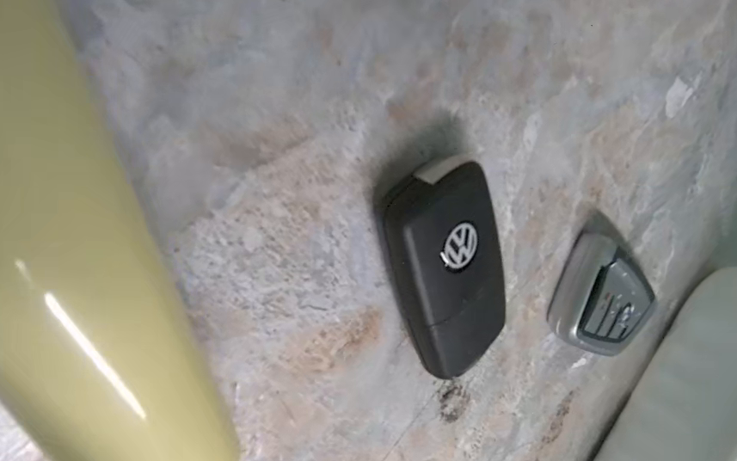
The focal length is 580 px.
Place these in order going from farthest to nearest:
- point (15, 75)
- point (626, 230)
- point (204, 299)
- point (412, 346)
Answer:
point (626, 230), point (412, 346), point (204, 299), point (15, 75)

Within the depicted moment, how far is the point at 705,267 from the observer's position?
12.00 inches

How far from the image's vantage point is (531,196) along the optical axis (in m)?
0.195

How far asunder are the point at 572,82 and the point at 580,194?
42 mm

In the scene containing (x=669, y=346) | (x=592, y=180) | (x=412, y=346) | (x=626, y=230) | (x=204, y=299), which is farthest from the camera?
(x=669, y=346)

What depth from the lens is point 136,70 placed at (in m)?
0.116

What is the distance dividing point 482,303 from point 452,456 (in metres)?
0.078

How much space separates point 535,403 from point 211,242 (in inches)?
6.59

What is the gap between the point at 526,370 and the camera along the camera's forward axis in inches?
9.03

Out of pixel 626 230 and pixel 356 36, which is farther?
pixel 626 230

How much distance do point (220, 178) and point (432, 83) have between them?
6.0 centimetres

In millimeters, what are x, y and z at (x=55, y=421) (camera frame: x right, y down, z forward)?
(-50, 29, 96)

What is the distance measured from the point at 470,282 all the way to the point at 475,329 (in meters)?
0.018

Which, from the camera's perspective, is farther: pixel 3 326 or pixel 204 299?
pixel 204 299

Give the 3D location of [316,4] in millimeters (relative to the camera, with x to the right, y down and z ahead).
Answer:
(-10, -43, 132)

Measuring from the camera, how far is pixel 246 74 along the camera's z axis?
0.127 meters

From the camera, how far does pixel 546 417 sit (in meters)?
0.253

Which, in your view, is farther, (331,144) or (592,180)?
(592,180)

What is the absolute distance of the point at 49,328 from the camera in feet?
0.294

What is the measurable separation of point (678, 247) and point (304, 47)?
0.740ft

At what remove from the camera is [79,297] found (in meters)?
0.091

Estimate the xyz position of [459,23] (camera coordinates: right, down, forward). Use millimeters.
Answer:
(24, -48, 155)

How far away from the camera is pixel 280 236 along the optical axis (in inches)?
5.63
